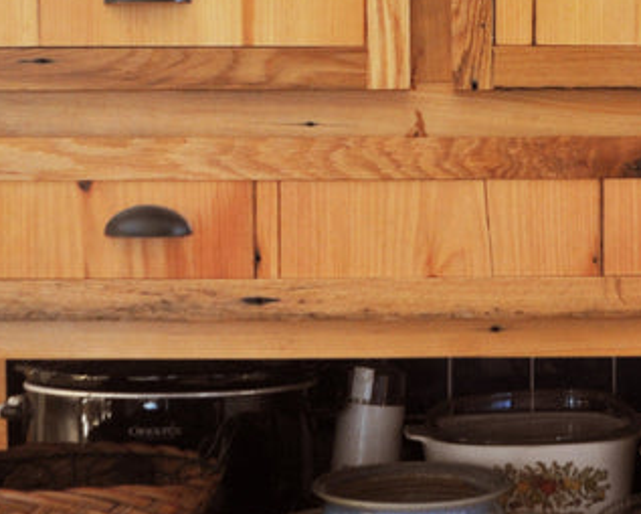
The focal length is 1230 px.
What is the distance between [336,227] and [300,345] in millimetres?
107

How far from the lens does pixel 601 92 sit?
1.04 meters

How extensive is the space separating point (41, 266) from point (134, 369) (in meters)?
0.37

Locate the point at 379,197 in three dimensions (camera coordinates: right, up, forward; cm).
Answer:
(5, 5, 105)

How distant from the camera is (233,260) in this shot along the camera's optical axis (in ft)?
3.48

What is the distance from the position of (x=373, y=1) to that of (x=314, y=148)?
136 millimetres

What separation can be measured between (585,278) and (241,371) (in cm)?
49

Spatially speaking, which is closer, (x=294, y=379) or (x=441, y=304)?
(x=441, y=304)

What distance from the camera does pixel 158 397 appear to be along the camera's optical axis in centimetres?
131

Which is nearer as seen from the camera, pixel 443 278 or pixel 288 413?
pixel 443 278

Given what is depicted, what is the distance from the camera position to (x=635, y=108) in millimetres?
1040

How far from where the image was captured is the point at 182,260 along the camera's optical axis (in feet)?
3.49

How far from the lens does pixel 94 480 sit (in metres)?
1.27

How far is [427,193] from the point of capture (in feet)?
3.43

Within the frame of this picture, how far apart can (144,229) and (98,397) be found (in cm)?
34

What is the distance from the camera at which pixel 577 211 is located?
1.04 metres

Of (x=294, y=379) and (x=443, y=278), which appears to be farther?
(x=294, y=379)

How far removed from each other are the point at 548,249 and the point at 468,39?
0.19 metres

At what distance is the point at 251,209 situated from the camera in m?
1.06

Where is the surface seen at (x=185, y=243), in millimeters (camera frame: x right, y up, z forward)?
(-115, 12, 1062)

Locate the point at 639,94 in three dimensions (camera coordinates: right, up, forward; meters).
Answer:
(0.28, 0.14, 1.04)
